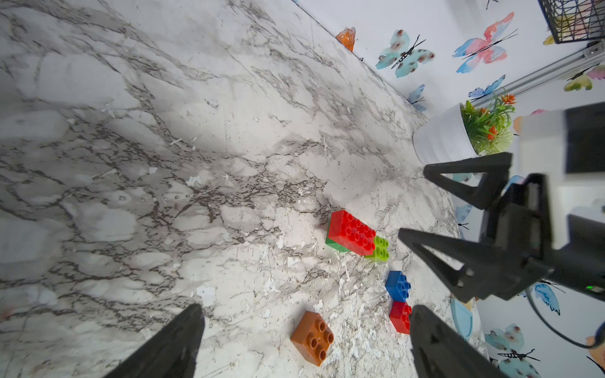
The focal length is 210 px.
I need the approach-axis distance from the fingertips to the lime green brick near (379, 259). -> Approximately 0.175 m.
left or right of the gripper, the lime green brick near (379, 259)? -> Right.
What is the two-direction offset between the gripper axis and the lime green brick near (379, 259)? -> Right: 0.109 m / down: 0.135 m.
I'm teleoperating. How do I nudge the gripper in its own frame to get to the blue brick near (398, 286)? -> Right: 0.143 m / down: 0.181 m / forward: 0.169 m.
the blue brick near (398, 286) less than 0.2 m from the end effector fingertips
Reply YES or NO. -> NO.
